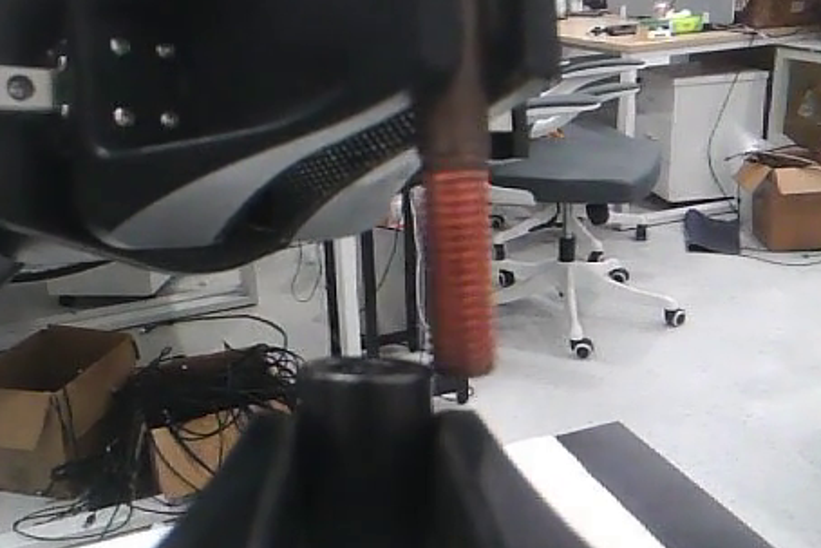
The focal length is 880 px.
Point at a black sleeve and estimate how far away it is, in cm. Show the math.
Location: (362, 512)
Endpoints: (299, 503), (429, 503)
Span in pixels = 429 - 299 = 130 px
True span: about 1.6 cm
Depth = focal length * true span / span in pixels = 880 * 1.6 / 130 = 10.8 cm
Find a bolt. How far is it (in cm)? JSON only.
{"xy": [462, 221], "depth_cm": 10.6}
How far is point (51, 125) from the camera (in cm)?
14.7
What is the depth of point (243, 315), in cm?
292.7
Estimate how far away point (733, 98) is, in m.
3.539
